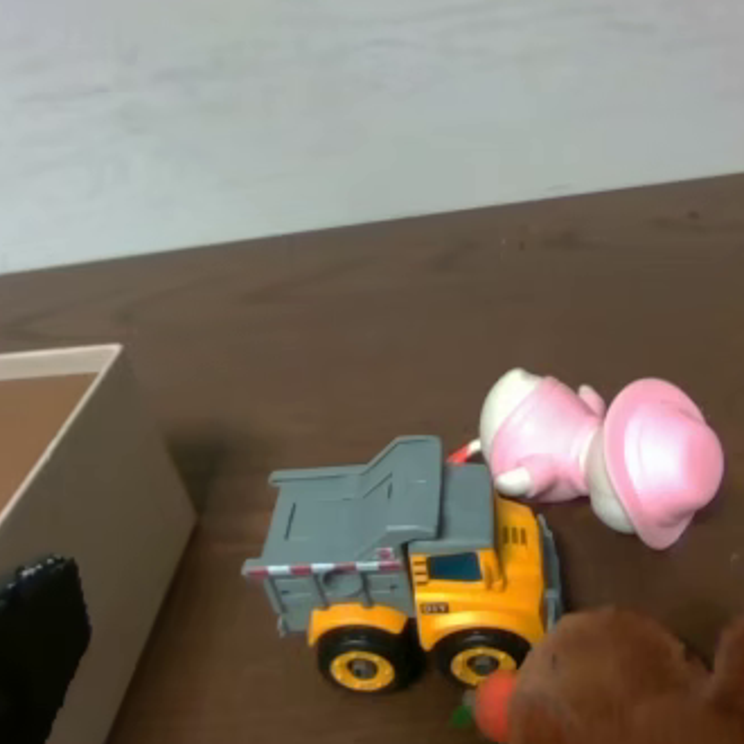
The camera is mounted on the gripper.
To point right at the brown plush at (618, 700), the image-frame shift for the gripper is down.
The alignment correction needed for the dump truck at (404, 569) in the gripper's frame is 0.005 meters left and 0.088 meters down.
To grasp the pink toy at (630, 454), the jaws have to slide right.
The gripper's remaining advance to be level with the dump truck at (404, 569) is 0.111 meters.
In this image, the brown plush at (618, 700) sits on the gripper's right.
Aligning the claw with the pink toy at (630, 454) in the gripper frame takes 0.078 meters right and 0.078 meters down.
